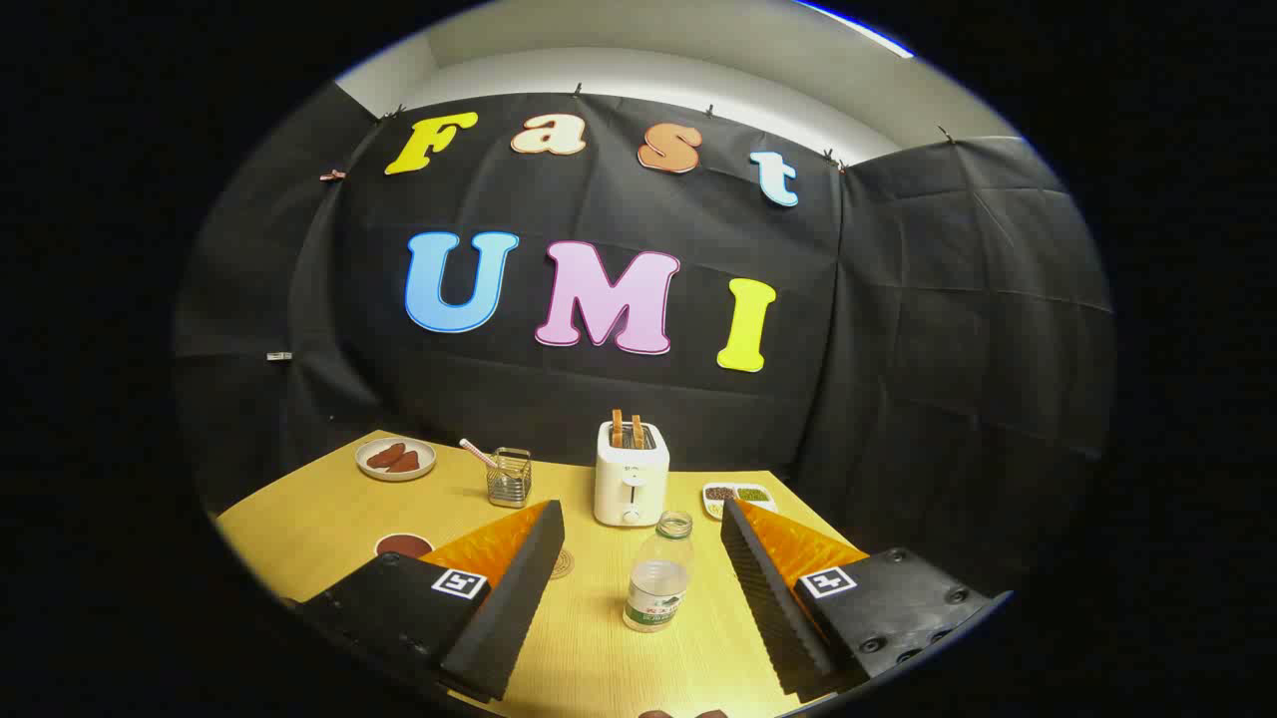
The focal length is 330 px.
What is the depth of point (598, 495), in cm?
49.3
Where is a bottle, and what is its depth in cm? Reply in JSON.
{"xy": [662, 564], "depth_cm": 23.4}
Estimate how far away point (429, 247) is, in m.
0.662
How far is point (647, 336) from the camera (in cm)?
80.1
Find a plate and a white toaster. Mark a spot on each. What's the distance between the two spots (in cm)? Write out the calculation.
Plate: pixel (379, 445), depth ≈ 56.5 cm
White toaster: pixel (632, 470), depth ≈ 47.3 cm
Offset in the image plane ≈ 61.5 cm
Depth offset = 56.5 - 47.3 = 9.2 cm
Straight-line distance = √(offset in the image plane² + depth offset²) = √(61.5² + 9.2²) = 62.2 cm
